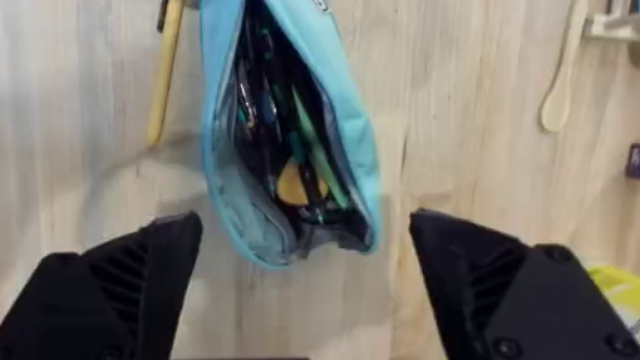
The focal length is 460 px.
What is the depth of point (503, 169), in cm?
39.3
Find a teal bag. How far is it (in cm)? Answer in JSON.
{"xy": [276, 240], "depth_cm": 31.3}
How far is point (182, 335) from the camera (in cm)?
37.8
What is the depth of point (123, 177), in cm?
34.8
